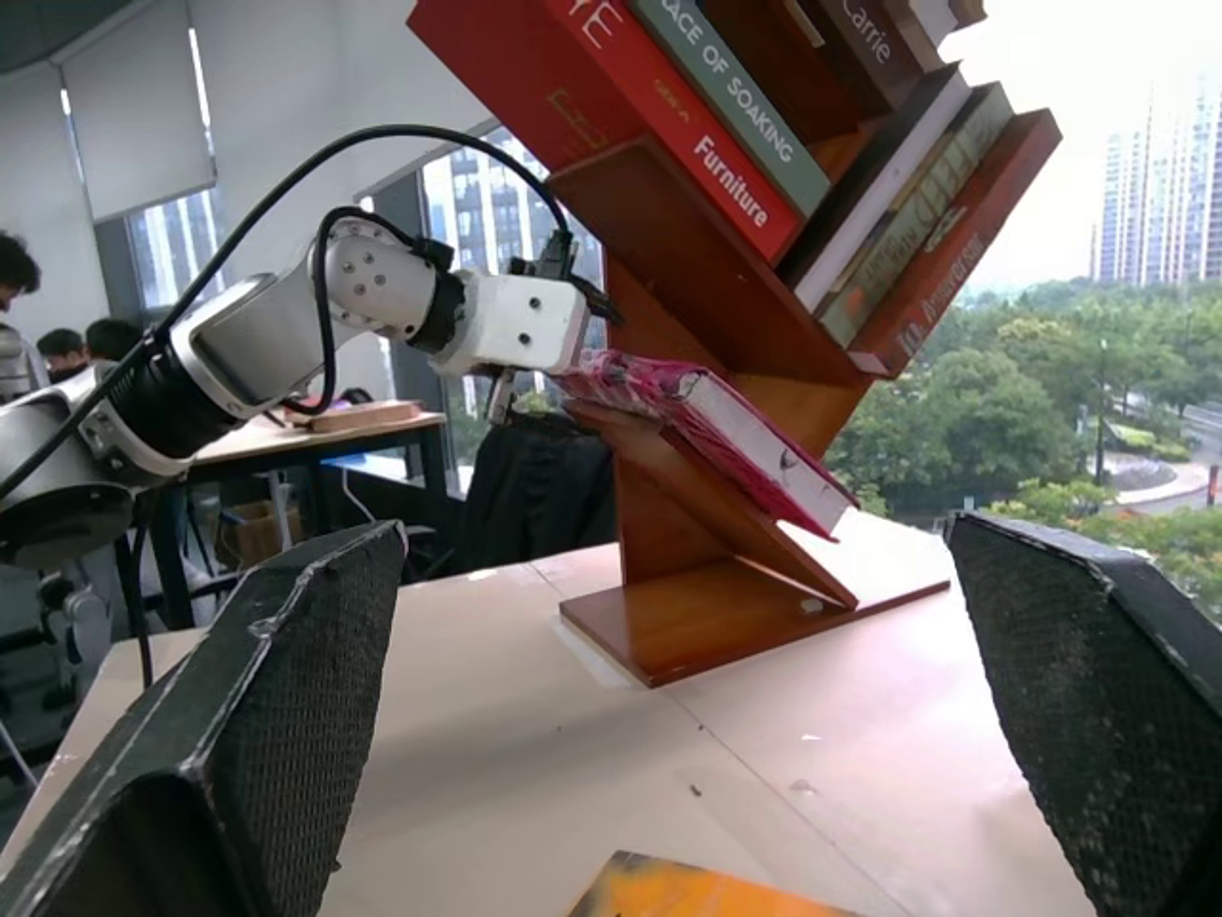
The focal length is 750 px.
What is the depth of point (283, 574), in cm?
7.5
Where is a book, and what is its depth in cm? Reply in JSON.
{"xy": [707, 411], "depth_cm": 38.5}
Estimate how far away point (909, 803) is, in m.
0.35
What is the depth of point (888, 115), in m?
0.43
